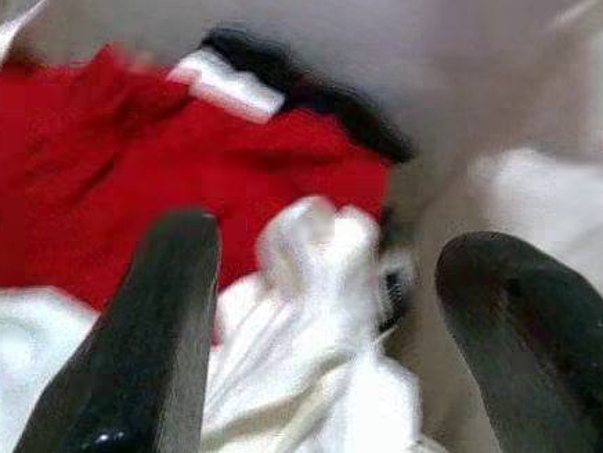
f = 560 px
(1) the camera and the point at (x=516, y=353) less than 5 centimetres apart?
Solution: no
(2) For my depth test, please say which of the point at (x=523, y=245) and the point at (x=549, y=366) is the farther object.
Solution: the point at (x=523, y=245)
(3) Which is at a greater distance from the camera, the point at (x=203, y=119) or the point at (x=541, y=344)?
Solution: the point at (x=203, y=119)
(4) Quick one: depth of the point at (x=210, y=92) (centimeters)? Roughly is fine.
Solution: 27 centimetres
